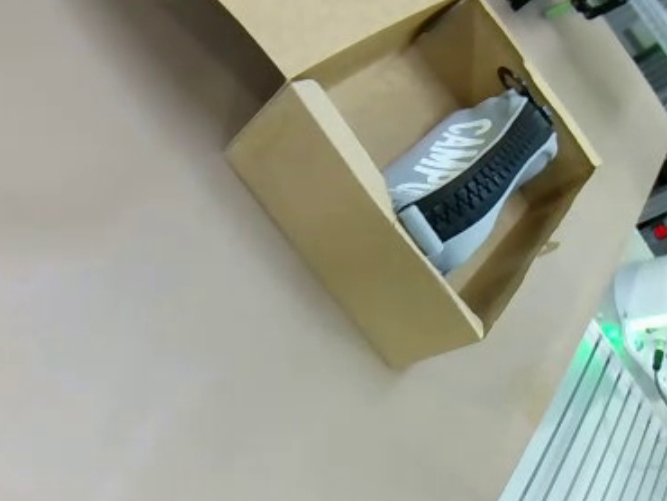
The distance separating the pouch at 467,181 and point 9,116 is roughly 269 millimetres.
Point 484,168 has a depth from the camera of 388 millimetres.
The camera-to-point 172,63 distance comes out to 416 millimetres.
